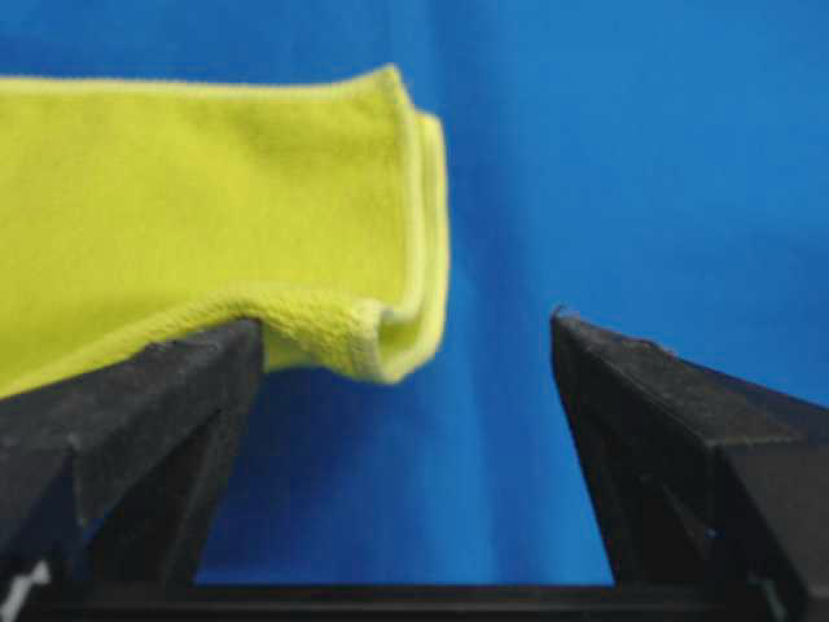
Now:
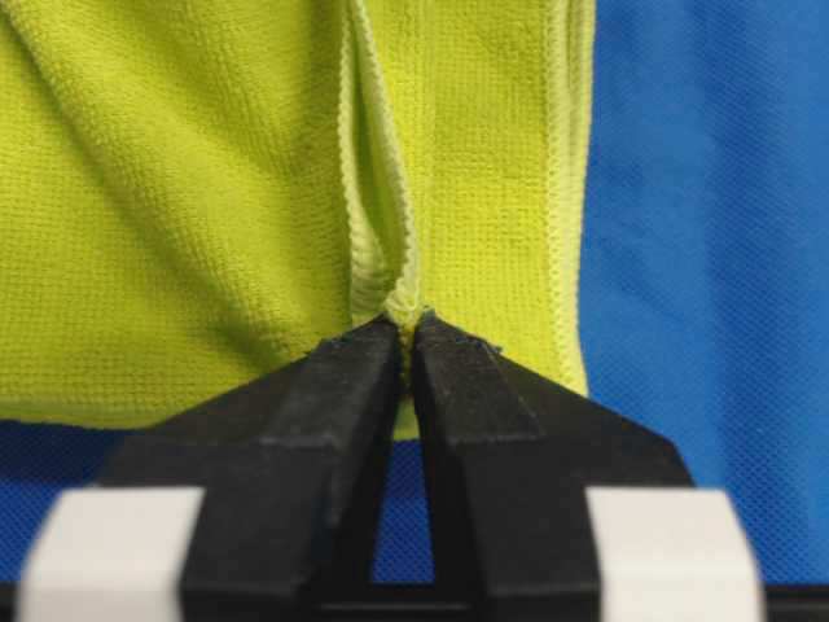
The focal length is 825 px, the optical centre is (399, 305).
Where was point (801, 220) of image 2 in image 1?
hidden
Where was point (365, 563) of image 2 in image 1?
on the gripper
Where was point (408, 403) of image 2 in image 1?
on the gripper
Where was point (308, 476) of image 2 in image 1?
on the gripper
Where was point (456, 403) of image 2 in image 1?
on the gripper
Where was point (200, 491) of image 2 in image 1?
on the gripper
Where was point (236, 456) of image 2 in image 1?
on the gripper
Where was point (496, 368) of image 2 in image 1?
on the gripper
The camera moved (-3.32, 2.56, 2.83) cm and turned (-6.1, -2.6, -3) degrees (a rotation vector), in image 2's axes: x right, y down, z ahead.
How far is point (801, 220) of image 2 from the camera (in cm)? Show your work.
In image 1: hidden, so can't triangulate
Estimated depth ≈ 17.0 cm
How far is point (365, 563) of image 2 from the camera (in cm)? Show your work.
In image 1: it moves with the camera, so can't triangulate
Estimated depth ≈ 12.4 cm
